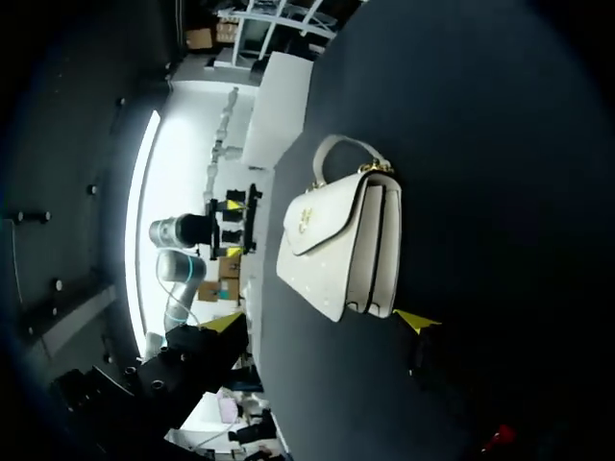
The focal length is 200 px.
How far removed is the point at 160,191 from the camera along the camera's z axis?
2.287 metres

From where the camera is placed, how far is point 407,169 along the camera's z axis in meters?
0.171

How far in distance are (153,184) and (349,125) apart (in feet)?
10.642

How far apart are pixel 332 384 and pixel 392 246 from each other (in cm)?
22.4

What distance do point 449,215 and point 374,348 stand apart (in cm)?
14.9

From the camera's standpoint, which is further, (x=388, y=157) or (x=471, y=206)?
(x=388, y=157)

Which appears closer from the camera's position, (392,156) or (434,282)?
(434,282)

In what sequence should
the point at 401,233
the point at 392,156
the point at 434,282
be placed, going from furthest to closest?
the point at 392,156
the point at 401,233
the point at 434,282

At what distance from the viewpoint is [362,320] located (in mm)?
211

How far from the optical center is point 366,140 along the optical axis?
23.2 centimetres

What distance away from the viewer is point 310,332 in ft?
1.062

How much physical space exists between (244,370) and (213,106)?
3922mm

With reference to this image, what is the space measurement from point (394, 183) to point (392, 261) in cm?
6.9

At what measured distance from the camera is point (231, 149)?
1871 mm

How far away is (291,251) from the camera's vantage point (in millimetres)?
272

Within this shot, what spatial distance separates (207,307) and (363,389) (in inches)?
118.99

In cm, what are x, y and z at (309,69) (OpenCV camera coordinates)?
(-2.5, -53.5, 48.1)

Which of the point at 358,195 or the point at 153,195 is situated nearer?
the point at 358,195

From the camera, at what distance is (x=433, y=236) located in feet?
0.467

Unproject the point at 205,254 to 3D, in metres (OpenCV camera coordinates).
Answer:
(-1.468, 0.219, 2.358)

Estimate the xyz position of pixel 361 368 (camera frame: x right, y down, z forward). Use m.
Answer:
(0.050, 0.150, 0.196)

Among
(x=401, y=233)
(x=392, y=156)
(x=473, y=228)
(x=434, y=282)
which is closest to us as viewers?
(x=473, y=228)

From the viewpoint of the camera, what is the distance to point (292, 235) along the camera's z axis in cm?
26.3
